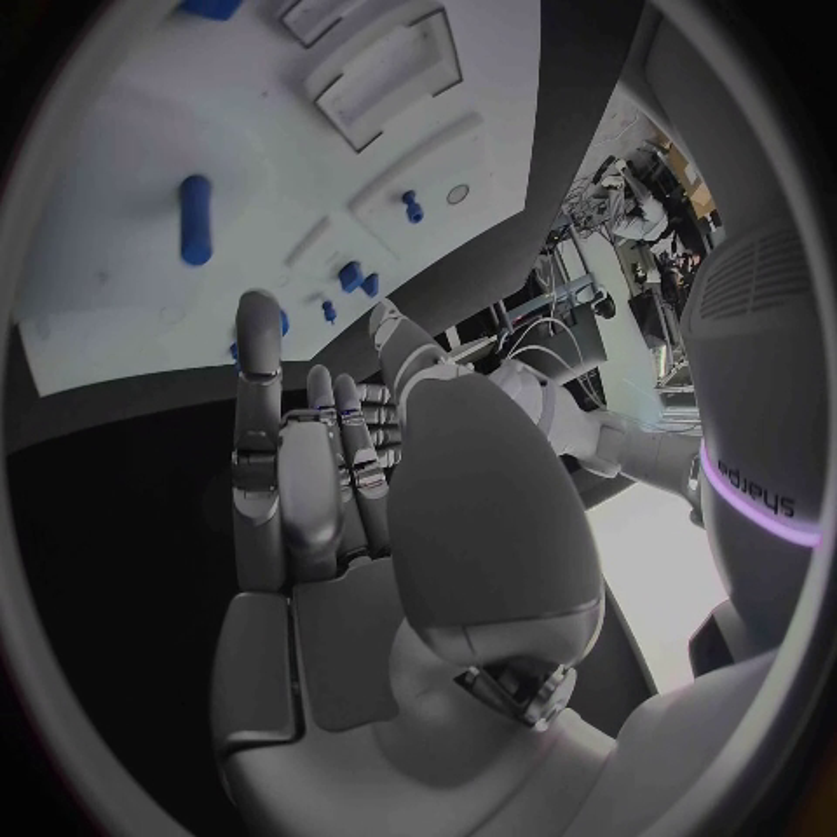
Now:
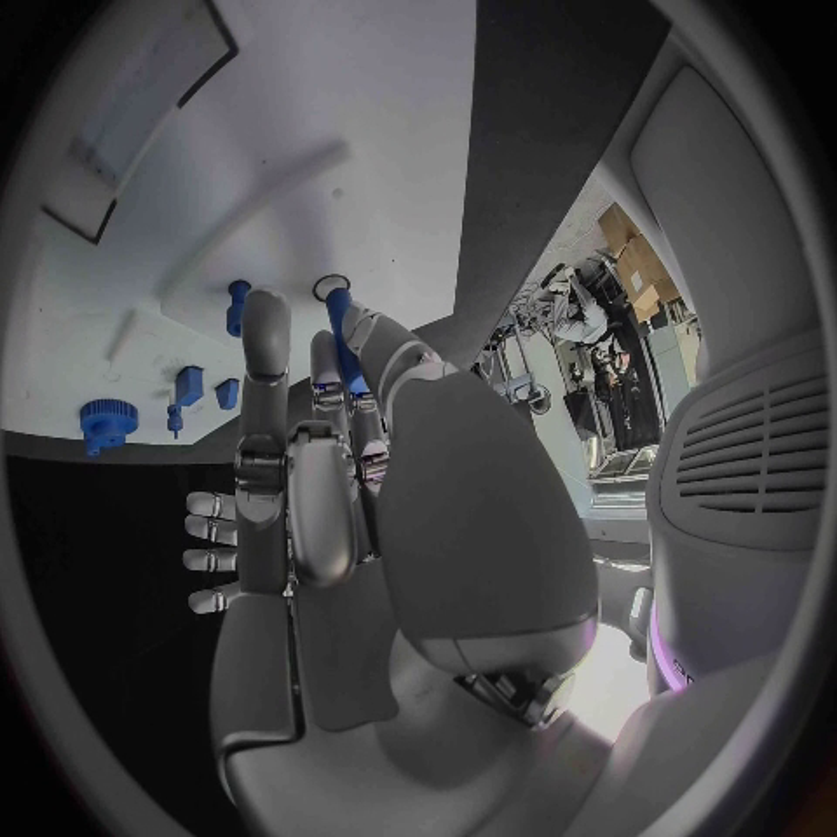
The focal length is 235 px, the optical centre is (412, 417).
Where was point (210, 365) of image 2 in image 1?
[365, 261]
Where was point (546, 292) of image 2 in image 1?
[599, 187]
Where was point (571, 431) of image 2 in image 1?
[637, 337]
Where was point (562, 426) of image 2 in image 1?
[628, 332]
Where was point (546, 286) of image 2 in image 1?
[598, 182]
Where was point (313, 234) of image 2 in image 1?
[455, 162]
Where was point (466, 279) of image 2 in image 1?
[534, 182]
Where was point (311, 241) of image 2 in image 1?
[453, 166]
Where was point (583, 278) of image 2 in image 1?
[636, 170]
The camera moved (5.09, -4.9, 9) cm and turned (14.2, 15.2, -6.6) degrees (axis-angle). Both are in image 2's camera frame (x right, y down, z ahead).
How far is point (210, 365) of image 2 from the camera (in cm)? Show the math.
In image 1: (365, 261)
Lens distortion: too large to triangulate
Depth: about 13.1 cm
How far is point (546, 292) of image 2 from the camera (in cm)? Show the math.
In image 1: (599, 187)
Lens distortion: too large to triangulate
Depth: about 209.6 cm
